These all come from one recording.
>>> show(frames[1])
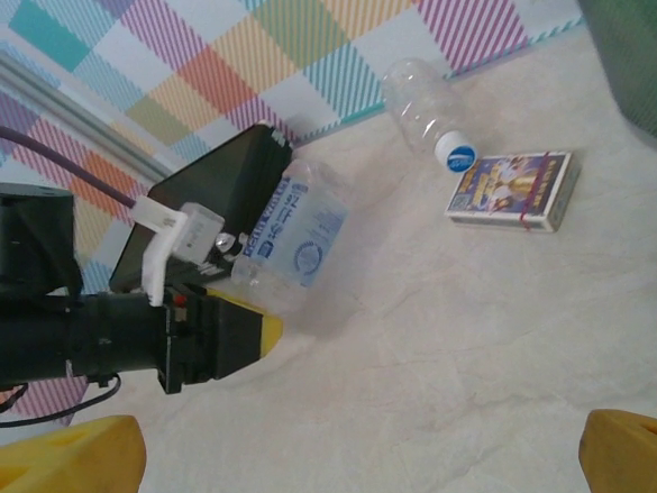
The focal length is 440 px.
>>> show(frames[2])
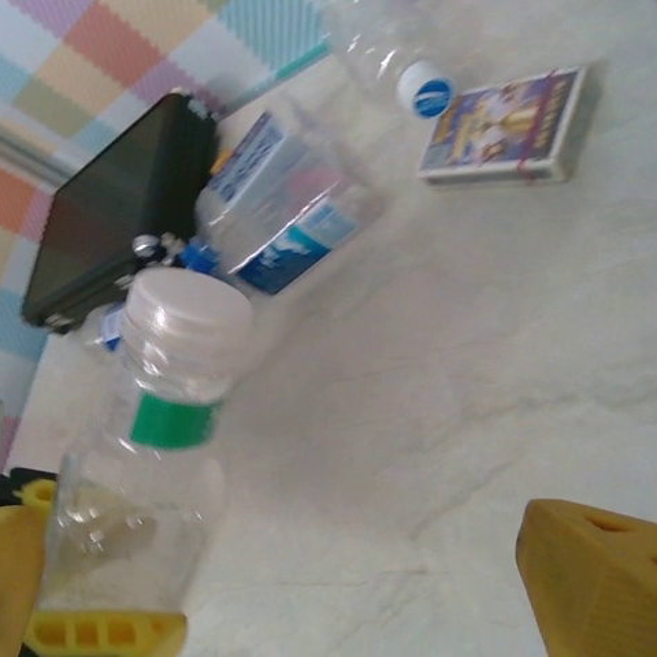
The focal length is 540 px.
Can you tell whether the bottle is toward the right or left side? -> left
